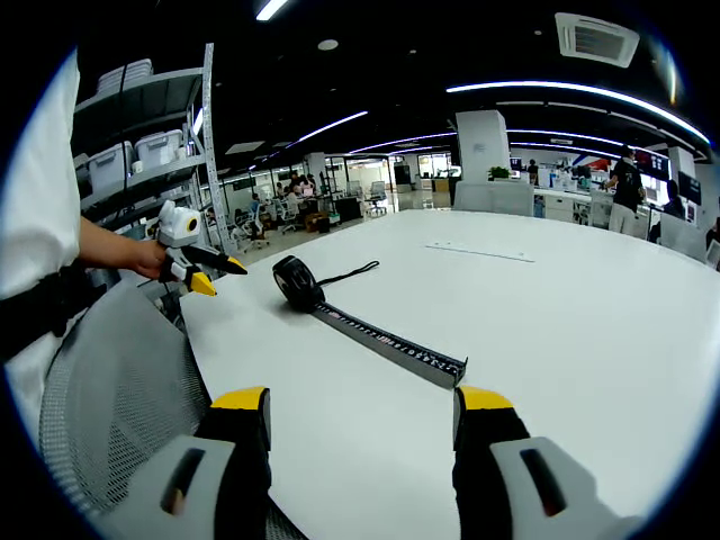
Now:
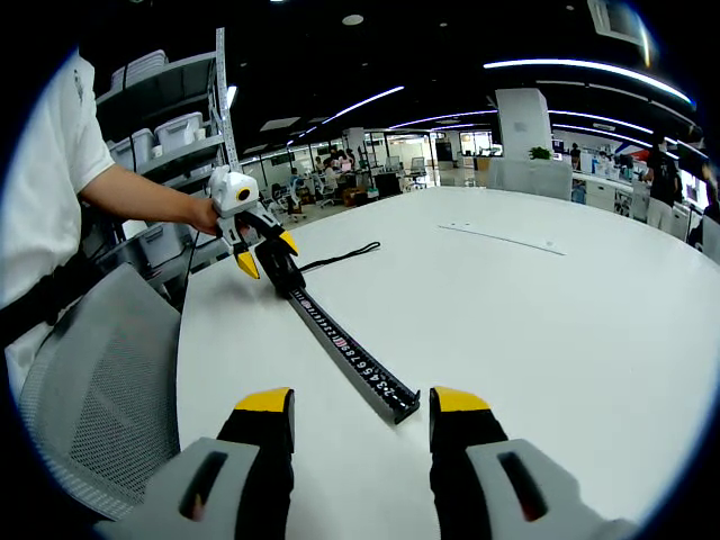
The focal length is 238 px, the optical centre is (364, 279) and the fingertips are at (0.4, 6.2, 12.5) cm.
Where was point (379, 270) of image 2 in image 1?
[382, 286]
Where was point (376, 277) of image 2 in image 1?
[381, 292]
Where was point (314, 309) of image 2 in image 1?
[345, 318]
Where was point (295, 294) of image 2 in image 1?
[318, 307]
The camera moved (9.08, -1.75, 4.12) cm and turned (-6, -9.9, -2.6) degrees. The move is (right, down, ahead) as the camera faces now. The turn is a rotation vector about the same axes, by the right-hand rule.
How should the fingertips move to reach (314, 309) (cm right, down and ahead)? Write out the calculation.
Match in image 1: (345, 318)
Lens distortion: small
Without the rotation = (345, 318) rotated by (6, 9.9, 2.6) degrees = (385, 293)
Disparity in x = 385 - 314 = 71 px
Pixels from centre = 385 - 364 = 21 px
Depth = (focal length * move right - pixels from centre * move ahead) / disparity = (238 * 9.08 - 21 * 4.12) / 71 = (2161.04 - 86.52) / 71 = 2074.52 / 71 = 29.2 cm
Right of the camera ≈ -6.2 cm
Down from the camera ≈ 3.9 cm
Offset = (right, down, depth) - fingertips = (-6.2, 3.9, 29.2) - (0.4, 6.2, 12.5) = (-6.6, -2.3, 16.7) cm
Is that point where the fingertips would close? no
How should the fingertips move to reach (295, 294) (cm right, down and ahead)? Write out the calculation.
Match in image 1: (318, 307)
Lens distortion: small
Without the rotation = (318, 307) rotated by (6, 9.9, 2.6) degrees = (359, 280)
Disparity in x = 359 - 295 = 64 px
Pixels from centre = 359 - 364 = -5 px
Depth = (focal length * move right - pixels from centre * move ahead) / disparity = (238 * 9.08 - (-5) * 4.12) / 64 = (2161.04 - (-20.6)) / 64 = 2181.64 / 64 = 34.1 cm
Right of the camera ≈ -10.2 cm
Down from the camera ≈ 2.2 cm
Offset = (right, down, depth) - fingertips = (-10.2, 2.2, 34.1) - (0.4, 6.2, 12.5) = (-10.6, -4.0, 21.6) cm
Is that point where the fingertips would close? no
